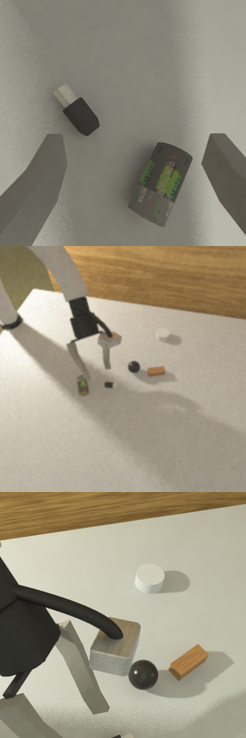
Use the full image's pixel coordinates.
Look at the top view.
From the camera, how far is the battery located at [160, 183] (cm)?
16cm.
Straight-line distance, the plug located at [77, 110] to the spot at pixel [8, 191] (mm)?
91mm.
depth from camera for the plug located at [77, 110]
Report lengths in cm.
16cm.
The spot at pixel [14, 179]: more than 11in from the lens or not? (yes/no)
No.
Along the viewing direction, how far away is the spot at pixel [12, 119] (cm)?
16cm.
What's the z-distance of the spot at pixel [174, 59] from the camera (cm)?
22cm.
